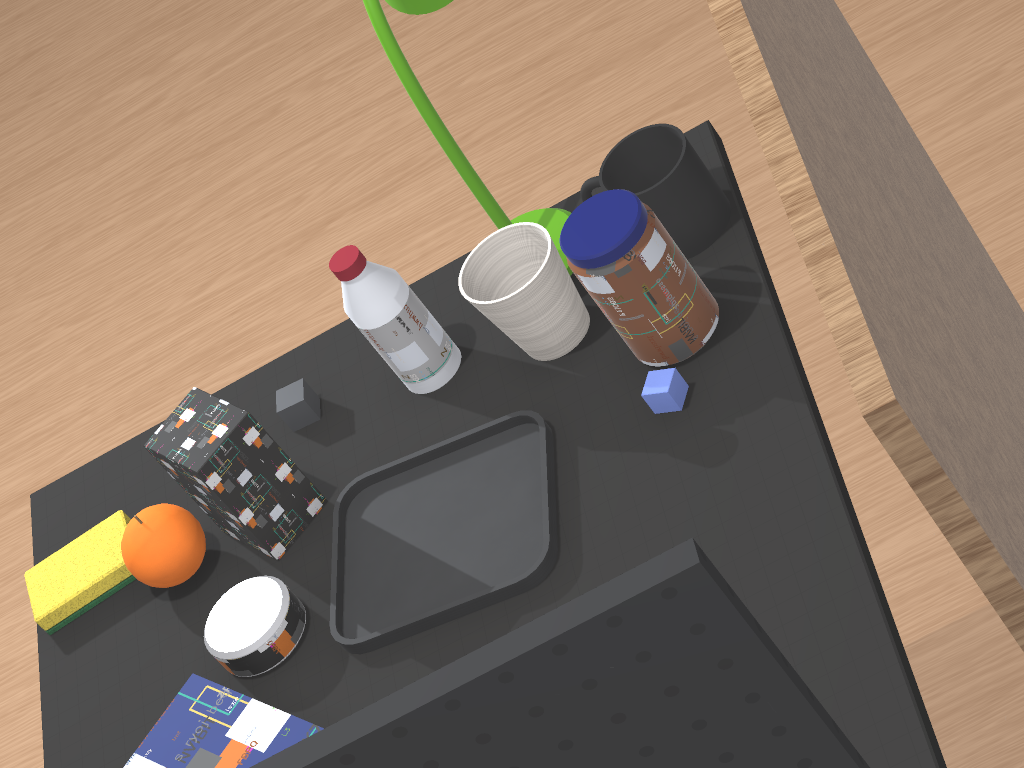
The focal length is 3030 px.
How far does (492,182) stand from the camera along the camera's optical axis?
4445mm

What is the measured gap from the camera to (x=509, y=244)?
2612mm

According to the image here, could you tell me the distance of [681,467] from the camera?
2.44m

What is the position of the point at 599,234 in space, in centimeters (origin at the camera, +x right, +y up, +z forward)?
(7.1, 12.1, 245.2)

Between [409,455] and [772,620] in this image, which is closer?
[772,620]

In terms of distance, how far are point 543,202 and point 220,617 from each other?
1.87 m

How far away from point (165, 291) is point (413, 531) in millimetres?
2203

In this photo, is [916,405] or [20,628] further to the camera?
[20,628]

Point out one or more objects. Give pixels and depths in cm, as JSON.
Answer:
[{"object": "sponge", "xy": [79, 575], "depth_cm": 271.4}]

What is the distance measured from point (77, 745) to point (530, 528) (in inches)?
17.72

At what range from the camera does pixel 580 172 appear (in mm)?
4353

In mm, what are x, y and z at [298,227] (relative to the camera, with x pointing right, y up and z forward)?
(-326, 239, 4622)

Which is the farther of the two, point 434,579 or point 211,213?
point 211,213

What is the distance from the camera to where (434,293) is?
9.041 ft

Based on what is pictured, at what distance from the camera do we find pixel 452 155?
2619mm

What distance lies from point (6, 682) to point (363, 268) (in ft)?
6.09

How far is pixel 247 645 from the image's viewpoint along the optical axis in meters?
2.52

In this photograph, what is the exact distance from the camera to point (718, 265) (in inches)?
101.58
